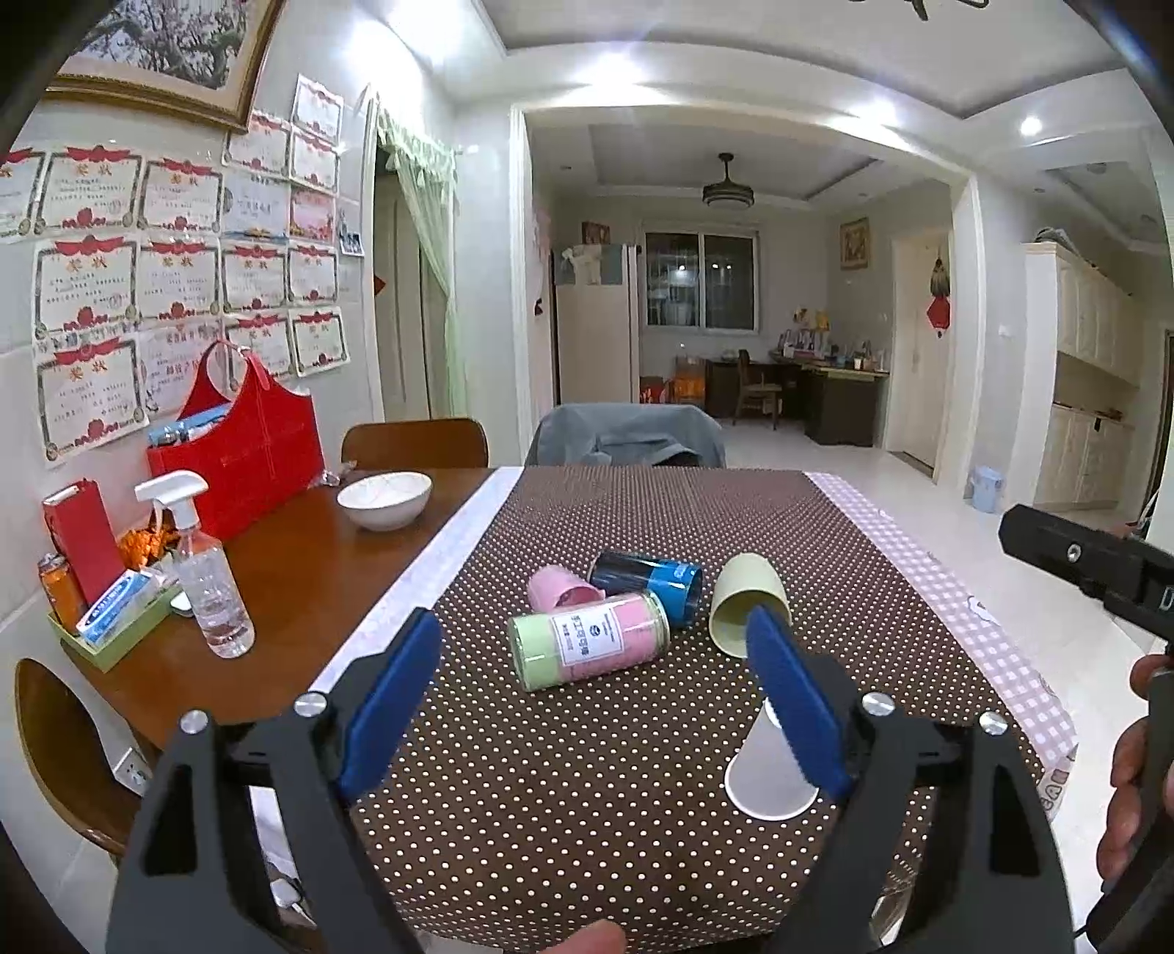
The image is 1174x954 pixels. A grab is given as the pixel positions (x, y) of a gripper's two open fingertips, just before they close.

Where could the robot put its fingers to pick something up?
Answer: [[704, 589], [790, 599]]

